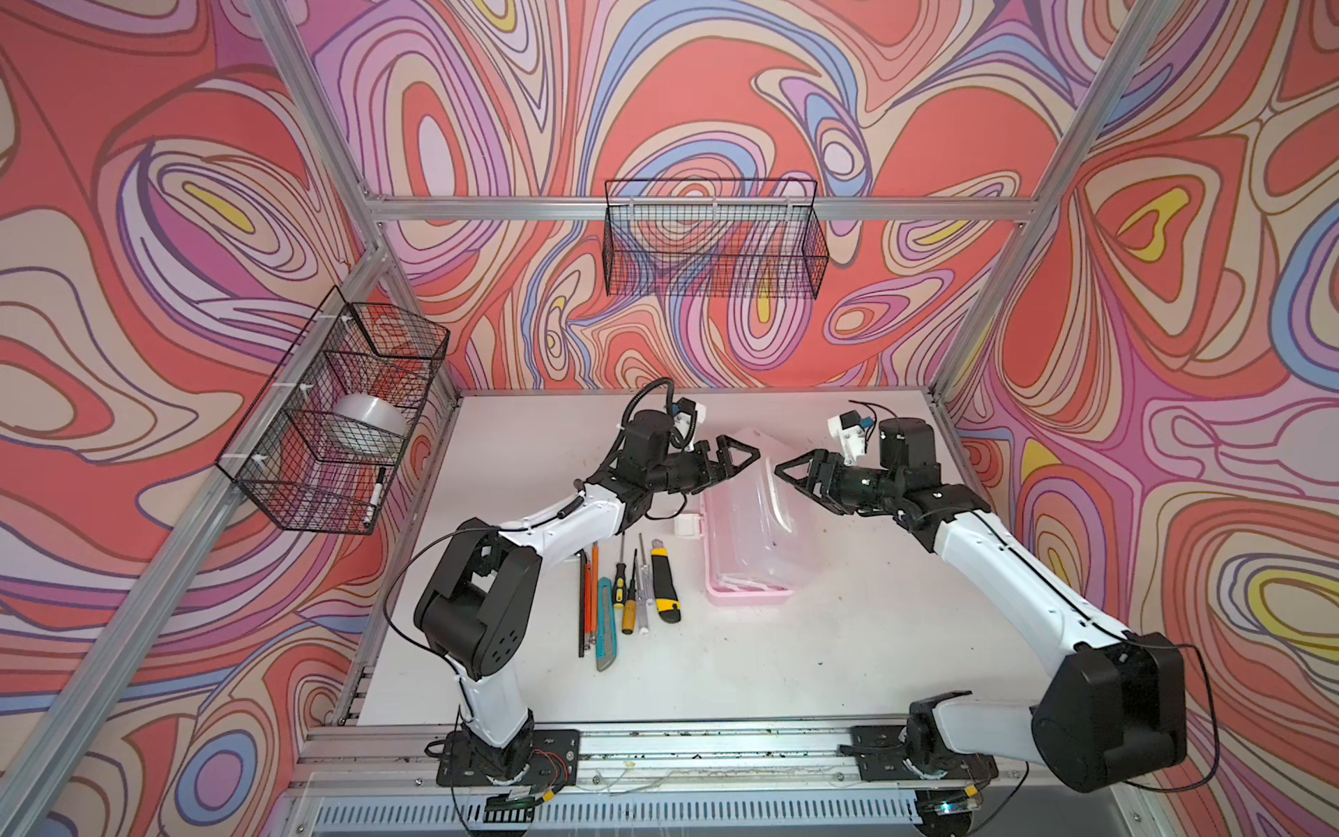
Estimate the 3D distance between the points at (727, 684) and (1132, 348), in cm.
78.8
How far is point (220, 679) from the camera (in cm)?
62.6
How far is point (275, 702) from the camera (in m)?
0.708
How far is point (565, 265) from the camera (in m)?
1.038
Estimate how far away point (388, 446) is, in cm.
74.1
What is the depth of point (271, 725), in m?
0.701
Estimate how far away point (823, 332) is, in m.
1.170
